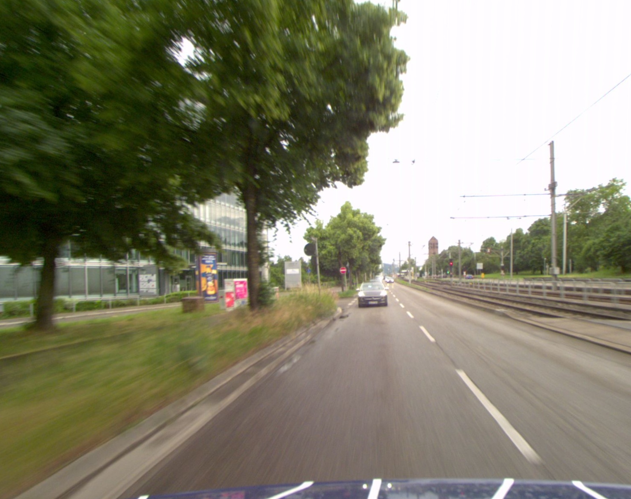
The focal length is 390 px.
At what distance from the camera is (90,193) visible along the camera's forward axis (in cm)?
1394

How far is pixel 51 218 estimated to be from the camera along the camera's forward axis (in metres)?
11.5

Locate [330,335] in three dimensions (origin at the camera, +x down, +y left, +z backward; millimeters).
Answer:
(2629, -539, -11747)

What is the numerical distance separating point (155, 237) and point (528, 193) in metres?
25.2

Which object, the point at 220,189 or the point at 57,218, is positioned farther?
the point at 57,218

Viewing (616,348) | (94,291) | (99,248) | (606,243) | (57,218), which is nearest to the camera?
(616,348)

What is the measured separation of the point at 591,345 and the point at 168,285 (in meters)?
52.5

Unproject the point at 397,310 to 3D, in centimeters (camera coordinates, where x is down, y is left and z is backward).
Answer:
(318, -435, -1964)

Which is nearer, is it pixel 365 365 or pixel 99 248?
pixel 365 365

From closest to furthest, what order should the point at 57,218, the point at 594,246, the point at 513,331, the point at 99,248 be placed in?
the point at 513,331, the point at 57,218, the point at 99,248, the point at 594,246

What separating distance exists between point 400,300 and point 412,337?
17.0 m

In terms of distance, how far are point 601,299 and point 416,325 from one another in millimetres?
12348

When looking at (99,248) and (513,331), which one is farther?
(99,248)

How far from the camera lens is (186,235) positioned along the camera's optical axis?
48.9 ft

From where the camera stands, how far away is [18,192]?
30.2 ft

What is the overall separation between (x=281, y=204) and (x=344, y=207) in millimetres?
28011

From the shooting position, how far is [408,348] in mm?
9141

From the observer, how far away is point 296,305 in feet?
43.2

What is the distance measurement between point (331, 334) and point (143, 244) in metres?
7.64

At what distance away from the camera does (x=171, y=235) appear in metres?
15.0

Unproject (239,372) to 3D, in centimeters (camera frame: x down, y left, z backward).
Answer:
(201, 118, -645)

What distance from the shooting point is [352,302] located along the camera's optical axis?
2823cm

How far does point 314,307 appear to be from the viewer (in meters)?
13.4
